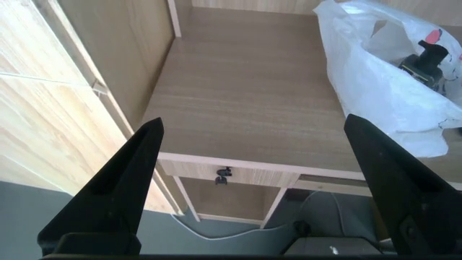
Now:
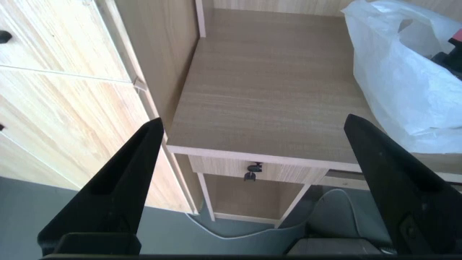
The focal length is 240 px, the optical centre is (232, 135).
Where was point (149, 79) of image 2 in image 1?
[111, 81]
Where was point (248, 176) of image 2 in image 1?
[219, 180]
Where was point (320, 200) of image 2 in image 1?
[306, 201]
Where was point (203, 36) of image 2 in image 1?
[179, 35]
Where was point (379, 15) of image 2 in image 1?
[345, 17]
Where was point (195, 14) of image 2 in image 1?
[169, 14]
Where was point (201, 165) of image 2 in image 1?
[174, 169]
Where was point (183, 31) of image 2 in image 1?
[154, 31]
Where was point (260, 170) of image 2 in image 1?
[230, 174]
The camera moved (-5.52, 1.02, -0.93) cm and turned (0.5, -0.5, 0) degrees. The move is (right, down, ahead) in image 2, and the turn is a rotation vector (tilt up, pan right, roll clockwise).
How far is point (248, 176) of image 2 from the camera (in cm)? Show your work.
In image 1: (219, 180)
Lens distortion: small
Without the rotation = (219, 180) rotated by (-0.5, 0.5, 0) degrees = (221, 182)
Disparity in x = 221 − 248 = -27 px
Pixels from centre = 221 − 232 = -11 px
Depth = (focal length × move right − pixels from centre × move ahead) ÷ disparity = (240 × (-5.52) − (-11) × (-0.93)) ÷ (-27) = (-1324.8 − 10.23) ÷ (-27) = -1335.03 ÷ (-27) = 49.4 cm
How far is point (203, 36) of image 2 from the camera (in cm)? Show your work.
In image 1: (179, 35)
Lens distortion: small
Without the rotation = (179, 35) rotated by (-0.5, 0.5, 0) degrees = (181, 38)
Disparity in x = 181 − 203 = -22 px
Pixels from centre = 181 − 232 = -51 px
Depth = (focal length × move right − pixels from centre × move ahead) ÷ disparity = (240 × (-5.52) − (-51) × (-0.93)) ÷ (-22) = (-1324.8 − 47.43) ÷ (-22) = -1372.23 ÷ (-22) = 62.4 cm
